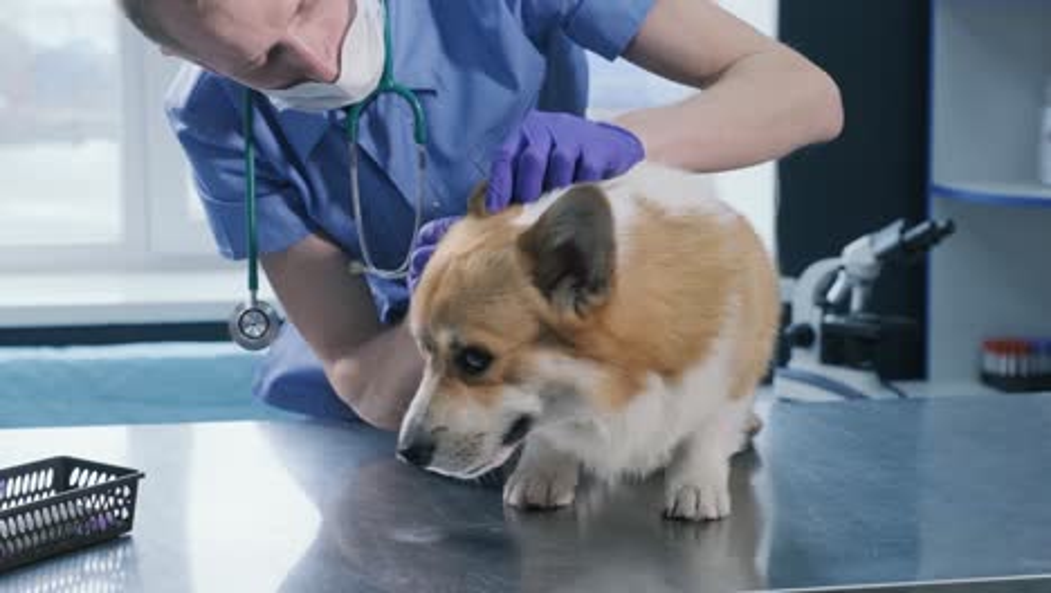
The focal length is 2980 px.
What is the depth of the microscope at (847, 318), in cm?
462.7
